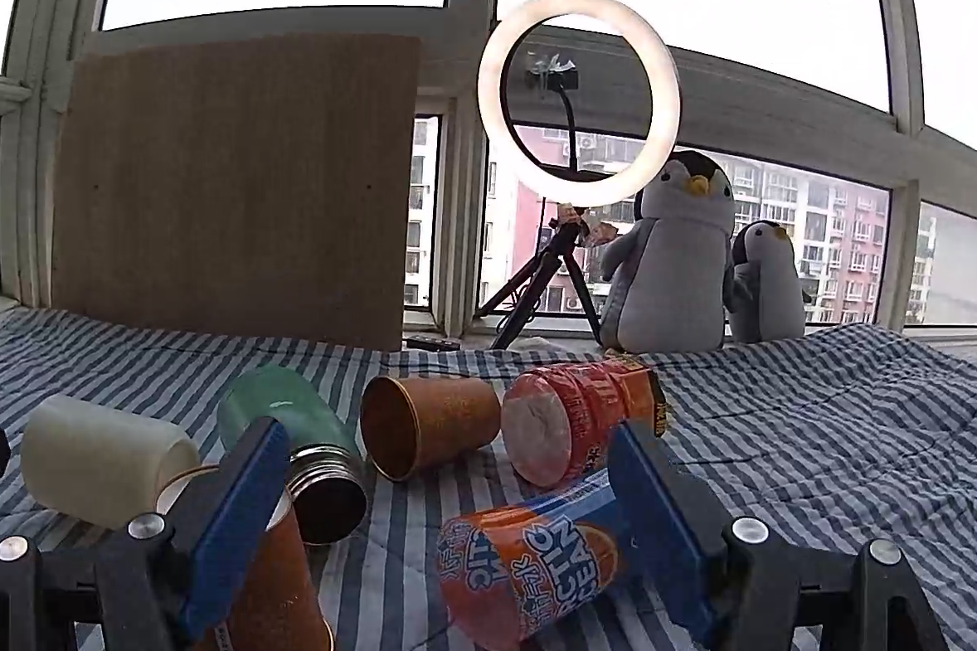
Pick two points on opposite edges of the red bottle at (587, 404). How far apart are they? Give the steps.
True span ≈ 11.9 cm
Endpoints: (506, 451), (649, 370)
Span in the image = √((649 − 506)² + (451 − 370)²) = 164 px
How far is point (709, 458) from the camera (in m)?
0.364
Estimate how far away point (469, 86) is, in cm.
64.9
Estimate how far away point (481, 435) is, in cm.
36.0
